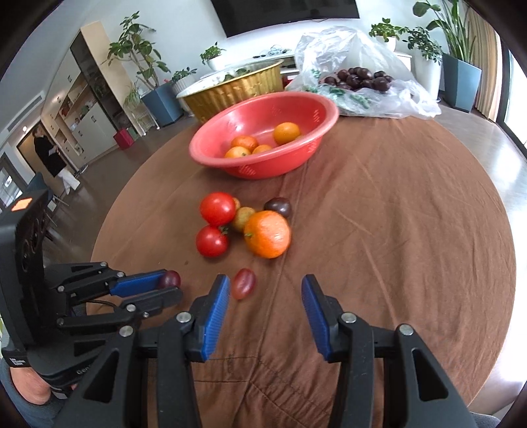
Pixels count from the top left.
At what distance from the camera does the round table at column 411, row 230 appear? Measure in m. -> 0.151 m.
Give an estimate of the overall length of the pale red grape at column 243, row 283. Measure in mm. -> 27 mm.
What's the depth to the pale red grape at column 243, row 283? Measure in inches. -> 6.2 in.
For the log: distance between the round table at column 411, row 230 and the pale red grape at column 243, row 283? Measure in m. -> 0.158 m.
